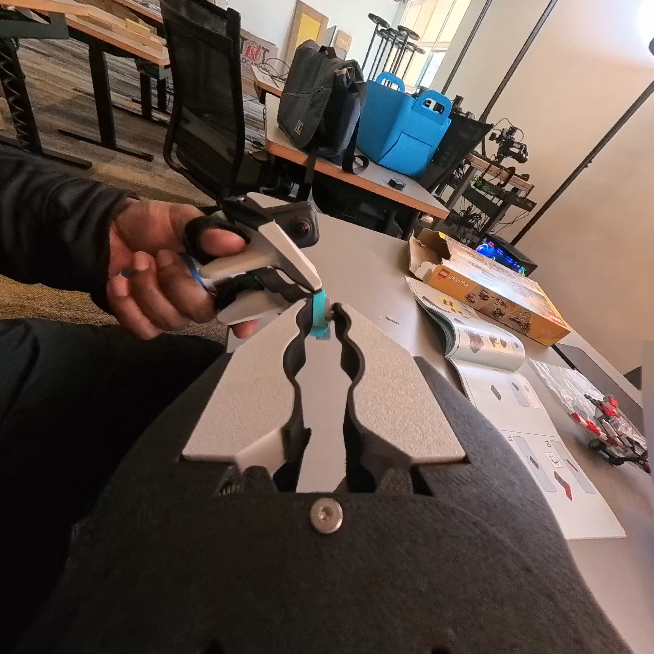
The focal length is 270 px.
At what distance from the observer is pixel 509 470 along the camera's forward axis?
6.3 cm

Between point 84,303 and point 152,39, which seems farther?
point 152,39

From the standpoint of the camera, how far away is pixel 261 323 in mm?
286

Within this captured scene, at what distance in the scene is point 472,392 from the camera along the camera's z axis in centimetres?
32.5

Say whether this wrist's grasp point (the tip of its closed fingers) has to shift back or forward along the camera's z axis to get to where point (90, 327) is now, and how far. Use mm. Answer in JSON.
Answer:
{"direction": "forward", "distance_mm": 183}

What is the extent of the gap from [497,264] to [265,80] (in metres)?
2.475

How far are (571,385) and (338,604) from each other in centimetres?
55.5

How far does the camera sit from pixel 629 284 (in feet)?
6.914

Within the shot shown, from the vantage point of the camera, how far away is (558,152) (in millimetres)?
2713

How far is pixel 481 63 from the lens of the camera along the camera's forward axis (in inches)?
148.25

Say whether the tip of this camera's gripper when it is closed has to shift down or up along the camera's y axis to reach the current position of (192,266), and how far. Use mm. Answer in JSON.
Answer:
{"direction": "up", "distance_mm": 30}

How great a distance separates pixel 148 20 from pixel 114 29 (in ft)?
3.847

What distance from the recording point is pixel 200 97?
3.884 ft

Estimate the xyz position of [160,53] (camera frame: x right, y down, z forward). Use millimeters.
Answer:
(-1107, -1816, 1825)

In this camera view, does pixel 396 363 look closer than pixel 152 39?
Yes

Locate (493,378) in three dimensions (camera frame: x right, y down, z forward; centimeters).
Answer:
(21.6, 6.7, 35.6)

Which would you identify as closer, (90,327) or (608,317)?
(90,327)

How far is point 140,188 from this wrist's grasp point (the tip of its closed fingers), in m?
2.272

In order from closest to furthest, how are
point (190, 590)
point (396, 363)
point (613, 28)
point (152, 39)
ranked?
point (190, 590) → point (396, 363) → point (152, 39) → point (613, 28)

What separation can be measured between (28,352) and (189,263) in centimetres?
21.9

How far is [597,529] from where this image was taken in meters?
0.257

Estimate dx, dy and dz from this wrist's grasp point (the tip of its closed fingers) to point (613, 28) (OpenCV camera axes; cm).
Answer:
(253.6, -263.1, 227.6)

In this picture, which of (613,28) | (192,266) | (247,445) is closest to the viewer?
(247,445)

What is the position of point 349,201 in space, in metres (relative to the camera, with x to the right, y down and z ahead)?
(0.091, -0.504, 1.098)

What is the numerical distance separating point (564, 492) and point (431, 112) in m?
1.429

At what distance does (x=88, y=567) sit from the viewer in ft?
0.153

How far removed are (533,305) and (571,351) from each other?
0.142 meters
